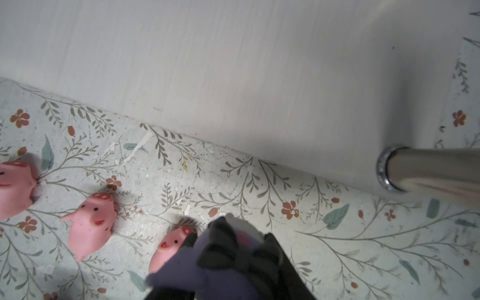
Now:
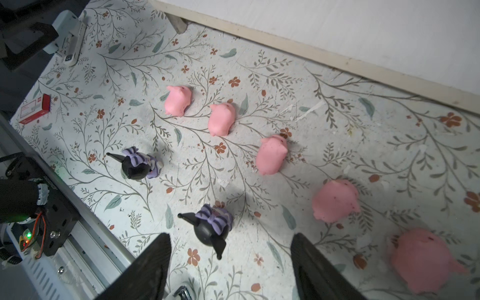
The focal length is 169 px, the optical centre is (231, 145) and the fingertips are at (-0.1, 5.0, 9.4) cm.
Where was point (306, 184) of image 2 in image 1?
[150, 239]
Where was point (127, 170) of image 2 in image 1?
out of view
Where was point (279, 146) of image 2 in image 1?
[89, 221]
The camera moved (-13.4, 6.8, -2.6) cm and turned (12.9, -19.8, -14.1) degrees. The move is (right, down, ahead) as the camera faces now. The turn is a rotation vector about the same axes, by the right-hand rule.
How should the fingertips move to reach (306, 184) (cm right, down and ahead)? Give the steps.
Match in image 1: (150, 239)
Lens distortion: small
With the camera's turn undone = (150, 239) rotated by (-12.9, 19.8, 14.1) degrees = (182, 262)
Parallax in x = 182 - 306 = -124 px
Pixels from centre = 182 - 231 = -49 px
Depth = (focal length * move right - pixels from centre * move ahead) / parallax = (169 * (-13.4) - (-49) * (-2.6)) / (-124) = (-2264.6 - 127.4) / (-124) = -2392 / (-124) = 19.3 cm
Right of the camera ~ 8.7 cm
Down from the camera ~ 4.2 cm
Offset = (right, down, depth) - fingertips = (8.7, 4.2, 19.3) - (-0.1, 5.0, 9.4) = (8.8, -0.8, 9.9) cm
Between the fingers? no
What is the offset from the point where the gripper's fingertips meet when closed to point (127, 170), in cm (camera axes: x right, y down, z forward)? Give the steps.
Match in image 1: out of view, so can't triangulate
Estimated depth ~ 20.8 cm
Right of the camera ~ -12.8 cm
Down from the camera ~ 2.9 cm
Offset = (right, down, depth) - fingertips = (-12.8, 2.9, 20.8) - (-0.1, 5.0, 9.4) = (-12.7, -2.1, 11.4) cm
Between the fingers? no
